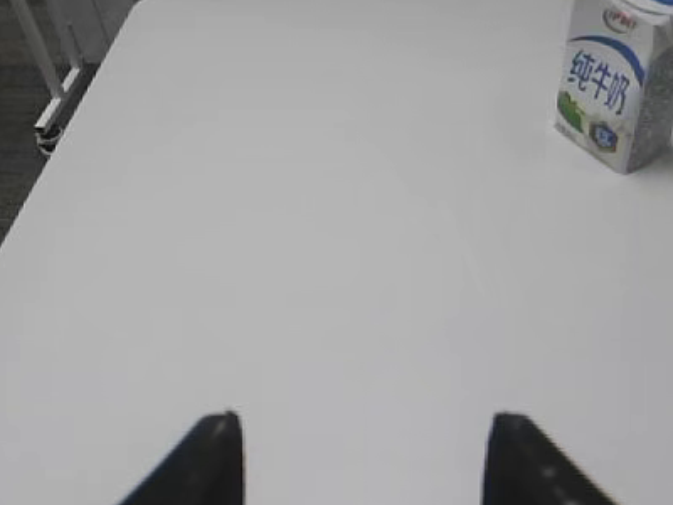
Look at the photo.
range to the spot at 475,14 = 0.630 m
depth of the spot at 450,404 = 0.391 m
distance camera to the spot at 547,182 = 0.494 m
camera depth of the spot at 658,374 = 0.393 m
